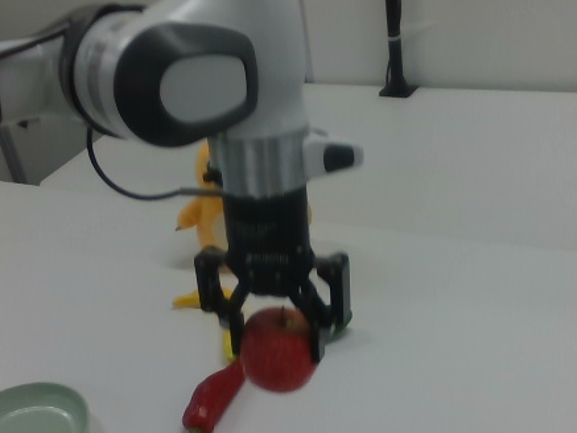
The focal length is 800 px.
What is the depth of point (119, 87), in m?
0.562
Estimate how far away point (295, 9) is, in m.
0.626
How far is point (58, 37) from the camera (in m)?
0.637
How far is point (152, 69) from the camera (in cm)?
55.6
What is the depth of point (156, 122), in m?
0.571
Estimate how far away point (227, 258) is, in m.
0.726
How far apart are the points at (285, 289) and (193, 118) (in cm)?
19.9
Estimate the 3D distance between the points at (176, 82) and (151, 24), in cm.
4.7
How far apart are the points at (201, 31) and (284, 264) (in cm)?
22.3
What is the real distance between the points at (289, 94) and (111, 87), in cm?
14.7
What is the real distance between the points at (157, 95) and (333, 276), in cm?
23.0
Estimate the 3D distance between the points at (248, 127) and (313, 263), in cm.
14.1
